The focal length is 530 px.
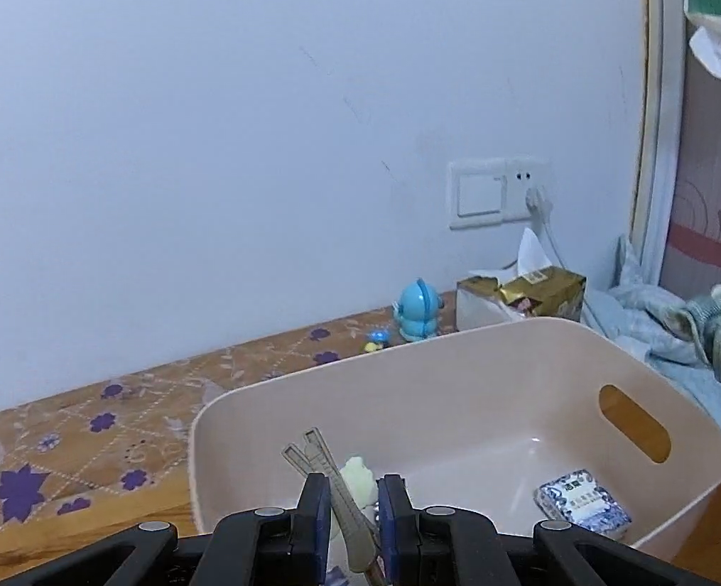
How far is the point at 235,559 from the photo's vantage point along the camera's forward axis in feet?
0.26

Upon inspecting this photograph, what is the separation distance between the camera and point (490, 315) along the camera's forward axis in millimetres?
569

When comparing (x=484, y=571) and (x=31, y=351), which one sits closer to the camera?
(x=484, y=571)

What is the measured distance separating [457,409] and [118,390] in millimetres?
372

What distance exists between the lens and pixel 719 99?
65.1 centimetres

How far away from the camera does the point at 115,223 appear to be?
1.671ft

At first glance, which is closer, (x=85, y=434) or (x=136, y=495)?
(x=136, y=495)

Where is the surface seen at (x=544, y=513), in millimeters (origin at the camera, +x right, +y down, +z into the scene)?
(142, 165, 363)

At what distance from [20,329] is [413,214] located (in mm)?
486

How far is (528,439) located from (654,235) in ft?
1.95

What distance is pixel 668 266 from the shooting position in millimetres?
829

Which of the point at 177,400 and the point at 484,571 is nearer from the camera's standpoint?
the point at 484,571

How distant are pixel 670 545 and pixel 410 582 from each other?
23.3cm

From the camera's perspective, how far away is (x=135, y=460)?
1.439ft

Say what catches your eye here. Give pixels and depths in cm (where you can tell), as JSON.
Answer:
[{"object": "slim grey utility knife", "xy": [339, 500]}, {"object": "blue-patterned packet", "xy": [584, 507], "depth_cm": 33.7}, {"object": "gold tissue box", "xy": [527, 295], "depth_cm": 55.4}, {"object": "blue toy", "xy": [418, 310], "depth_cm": 58.5}]

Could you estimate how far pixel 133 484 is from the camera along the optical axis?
1.346 feet

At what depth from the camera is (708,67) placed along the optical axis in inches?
21.91

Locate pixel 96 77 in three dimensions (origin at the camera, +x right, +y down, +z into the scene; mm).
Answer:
(-254, -220, 445)
